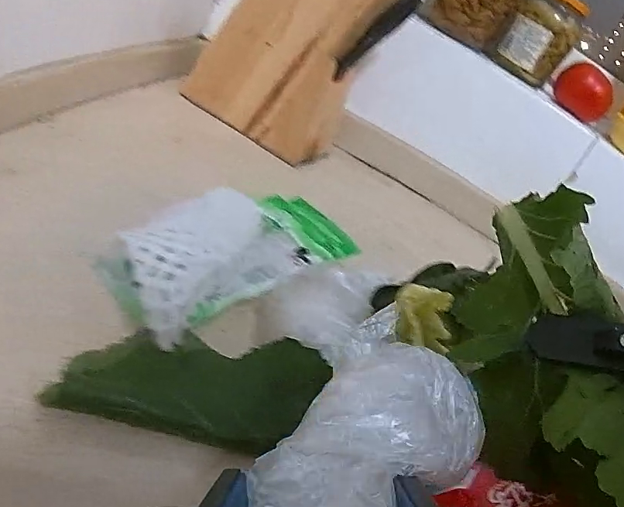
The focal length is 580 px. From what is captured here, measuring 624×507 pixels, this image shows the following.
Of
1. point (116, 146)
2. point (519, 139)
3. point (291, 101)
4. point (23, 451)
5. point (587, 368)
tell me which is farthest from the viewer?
point (519, 139)

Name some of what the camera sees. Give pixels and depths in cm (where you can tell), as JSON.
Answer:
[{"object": "flat dark leaf", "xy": [191, 387], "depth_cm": 27.4}, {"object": "white foam net sleeve", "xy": [176, 255]}, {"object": "red wrapper", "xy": [509, 499]}, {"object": "crumpled clear plastic bag", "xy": [377, 426]}, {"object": "wooden knife block", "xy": [292, 54], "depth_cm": 54.1}]

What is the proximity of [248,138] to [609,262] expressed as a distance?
0.43m

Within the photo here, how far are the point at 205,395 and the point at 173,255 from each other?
71mm

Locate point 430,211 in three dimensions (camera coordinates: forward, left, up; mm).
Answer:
(633, -131, 48)

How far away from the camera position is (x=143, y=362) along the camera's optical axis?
275 millimetres

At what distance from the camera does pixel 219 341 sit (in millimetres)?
328

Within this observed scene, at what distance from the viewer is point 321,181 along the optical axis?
1.877 ft

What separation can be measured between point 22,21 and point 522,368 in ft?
1.37

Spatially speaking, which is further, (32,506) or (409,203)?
(409,203)

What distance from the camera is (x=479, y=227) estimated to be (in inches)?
25.58

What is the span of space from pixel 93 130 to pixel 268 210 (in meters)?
0.19

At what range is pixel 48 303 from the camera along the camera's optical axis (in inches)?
11.61

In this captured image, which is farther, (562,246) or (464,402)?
(562,246)

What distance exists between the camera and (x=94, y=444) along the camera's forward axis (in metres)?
0.24

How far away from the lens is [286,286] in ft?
1.07

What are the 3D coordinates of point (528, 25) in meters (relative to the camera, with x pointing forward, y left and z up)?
(0.590, -0.240, 0.268)

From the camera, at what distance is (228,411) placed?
27.3cm
